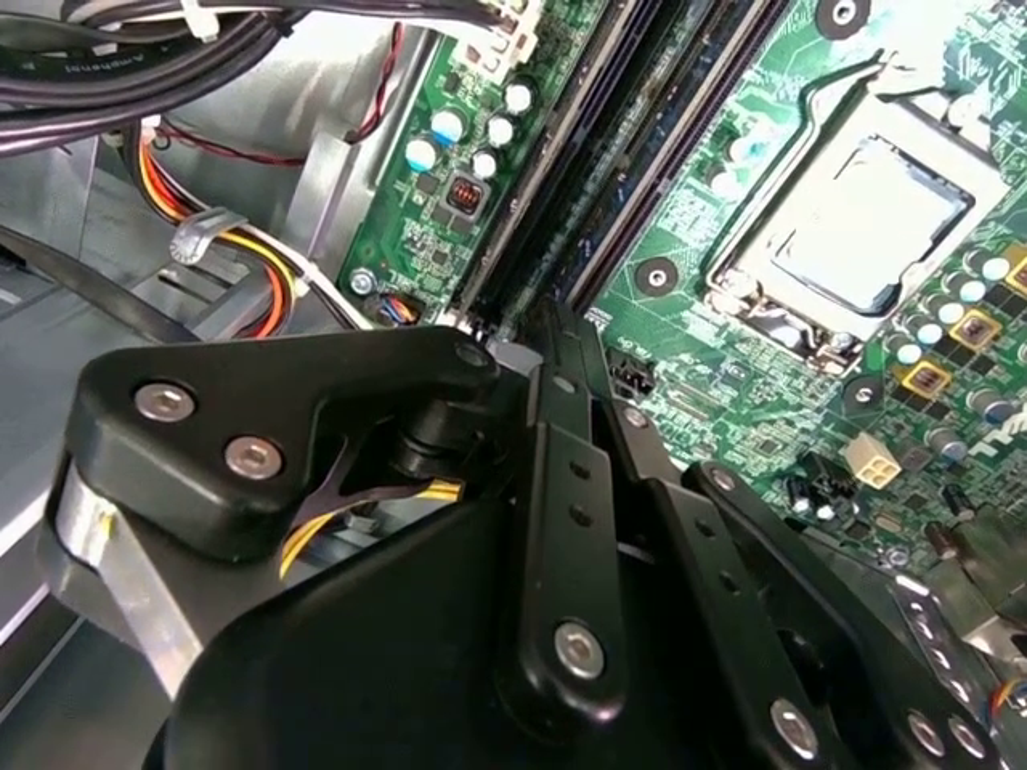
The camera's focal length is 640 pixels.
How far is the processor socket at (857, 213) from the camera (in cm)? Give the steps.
True span ≈ 5.2 cm
Endpoints: (776, 165), (941, 264)
Span in pixels = √((941 - 776)² + (264 - 165)²) = 192 px
Depth = focal length × true span / span in pixels = 640 × 5.2 / 192 = 17.3 cm
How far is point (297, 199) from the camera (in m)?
0.184
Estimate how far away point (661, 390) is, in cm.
20.0
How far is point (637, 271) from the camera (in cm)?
18.2
